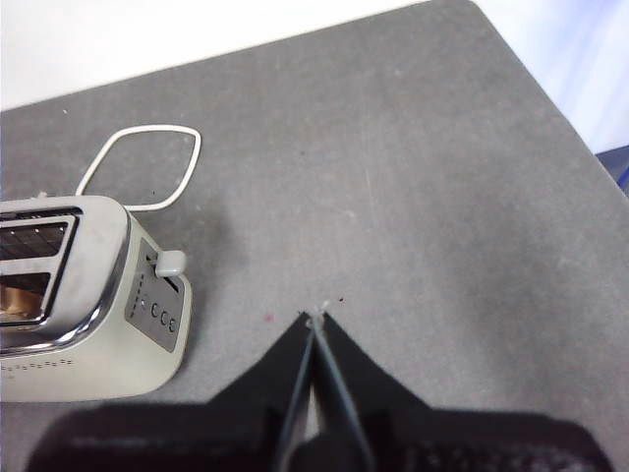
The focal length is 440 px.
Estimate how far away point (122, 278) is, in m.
0.371
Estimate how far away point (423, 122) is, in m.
0.641
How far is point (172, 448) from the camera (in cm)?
5.3
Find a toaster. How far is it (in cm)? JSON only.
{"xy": [94, 299], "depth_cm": 35.1}
